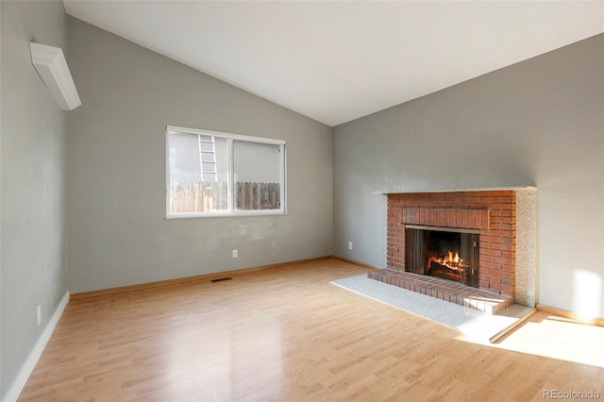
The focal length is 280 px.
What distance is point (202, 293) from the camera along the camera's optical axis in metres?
3.48

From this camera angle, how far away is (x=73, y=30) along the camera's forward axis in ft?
10.7

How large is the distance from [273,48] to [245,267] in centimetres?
308

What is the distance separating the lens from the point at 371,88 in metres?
3.80

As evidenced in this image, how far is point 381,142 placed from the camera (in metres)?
4.43

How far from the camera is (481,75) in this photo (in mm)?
3223

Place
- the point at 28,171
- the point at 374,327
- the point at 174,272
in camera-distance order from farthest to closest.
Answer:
1. the point at 174,272
2. the point at 374,327
3. the point at 28,171

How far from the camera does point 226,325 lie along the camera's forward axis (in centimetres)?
258

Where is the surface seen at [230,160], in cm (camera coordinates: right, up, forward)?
(-110, 62, 439)

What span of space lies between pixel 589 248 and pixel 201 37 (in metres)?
4.44

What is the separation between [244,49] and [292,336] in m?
3.13

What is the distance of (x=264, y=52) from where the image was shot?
334 centimetres

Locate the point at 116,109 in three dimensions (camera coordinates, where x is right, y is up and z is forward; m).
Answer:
(-2.29, 1.12, 3.51)

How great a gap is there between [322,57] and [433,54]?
1.18 m

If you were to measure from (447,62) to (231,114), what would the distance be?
2948 millimetres

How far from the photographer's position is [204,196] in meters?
4.21

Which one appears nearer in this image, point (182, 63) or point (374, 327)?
point (374, 327)

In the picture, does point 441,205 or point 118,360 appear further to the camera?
point 441,205

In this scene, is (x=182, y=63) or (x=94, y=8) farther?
(x=182, y=63)

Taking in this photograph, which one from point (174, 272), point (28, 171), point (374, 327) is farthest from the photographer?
point (174, 272)

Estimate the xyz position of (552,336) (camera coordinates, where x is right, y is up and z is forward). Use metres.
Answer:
(2.04, -1.10, 2.31)

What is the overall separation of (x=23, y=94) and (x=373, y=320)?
10.4 feet

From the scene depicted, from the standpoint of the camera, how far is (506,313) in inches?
107
